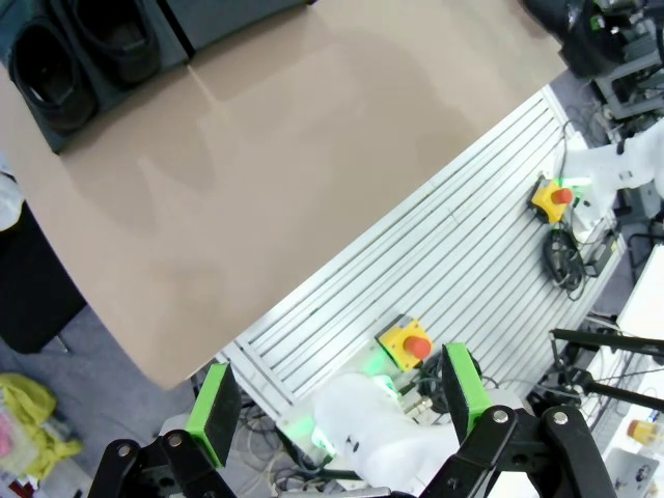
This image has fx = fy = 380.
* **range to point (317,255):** 52.6 centimeters
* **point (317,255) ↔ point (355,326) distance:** 21.9 centimeters
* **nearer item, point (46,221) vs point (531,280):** point (46,221)
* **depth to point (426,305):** 73.6 centimeters
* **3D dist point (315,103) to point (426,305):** 44.1 centimeters
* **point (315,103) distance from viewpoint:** 52.4 centimeters
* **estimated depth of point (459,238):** 75.8 centimeters
